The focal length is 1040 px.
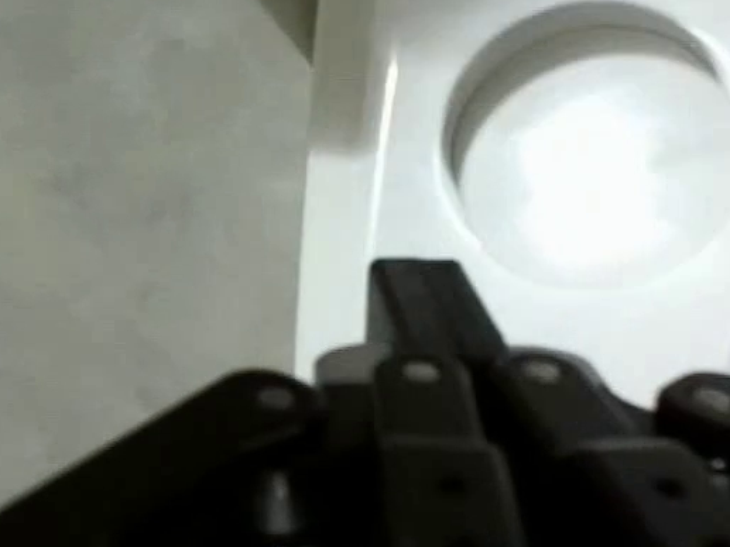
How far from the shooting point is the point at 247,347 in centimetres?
43.8

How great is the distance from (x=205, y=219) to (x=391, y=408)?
28.9 cm

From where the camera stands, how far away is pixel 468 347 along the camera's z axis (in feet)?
0.463

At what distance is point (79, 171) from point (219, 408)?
11.37 inches

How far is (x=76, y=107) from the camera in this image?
0.370 meters

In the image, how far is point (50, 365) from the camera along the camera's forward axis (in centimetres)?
44.4

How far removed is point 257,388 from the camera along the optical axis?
0.395 ft

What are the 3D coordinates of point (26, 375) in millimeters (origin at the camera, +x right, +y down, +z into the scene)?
(-150, 46, 447)

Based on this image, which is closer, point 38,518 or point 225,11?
point 38,518

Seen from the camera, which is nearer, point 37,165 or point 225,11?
point 225,11

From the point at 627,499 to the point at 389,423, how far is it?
26 millimetres

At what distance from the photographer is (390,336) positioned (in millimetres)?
148

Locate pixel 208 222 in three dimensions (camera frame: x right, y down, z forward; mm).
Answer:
(-61, -20, 400)

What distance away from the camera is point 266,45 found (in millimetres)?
357

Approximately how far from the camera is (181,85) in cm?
36.5

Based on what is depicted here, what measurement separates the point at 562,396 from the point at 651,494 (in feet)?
0.086

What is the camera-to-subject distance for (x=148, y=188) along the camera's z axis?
39.1cm

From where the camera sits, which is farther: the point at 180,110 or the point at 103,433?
the point at 103,433

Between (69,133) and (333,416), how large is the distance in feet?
0.915

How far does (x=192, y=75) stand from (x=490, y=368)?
10.01 inches

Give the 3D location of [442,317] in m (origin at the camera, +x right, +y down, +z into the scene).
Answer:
(0.011, 0.006, 0.148)

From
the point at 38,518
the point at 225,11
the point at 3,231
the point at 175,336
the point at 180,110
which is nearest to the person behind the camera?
the point at 38,518

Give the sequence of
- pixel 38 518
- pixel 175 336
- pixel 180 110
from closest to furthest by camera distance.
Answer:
1. pixel 38 518
2. pixel 180 110
3. pixel 175 336
